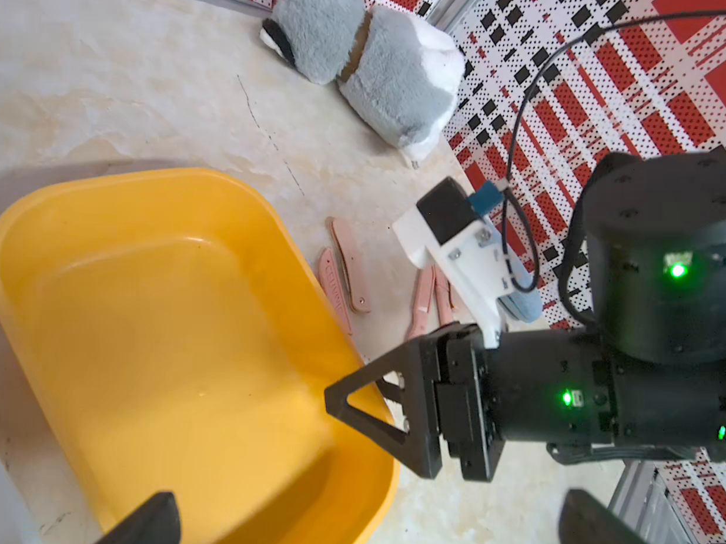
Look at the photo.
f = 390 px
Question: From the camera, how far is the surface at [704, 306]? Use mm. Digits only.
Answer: 133

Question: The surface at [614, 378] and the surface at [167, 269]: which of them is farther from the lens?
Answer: surface at [167, 269]

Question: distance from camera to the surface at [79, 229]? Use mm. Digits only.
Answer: 246

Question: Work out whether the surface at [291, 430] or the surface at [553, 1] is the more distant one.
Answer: surface at [553, 1]

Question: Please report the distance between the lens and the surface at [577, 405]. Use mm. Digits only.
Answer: 181

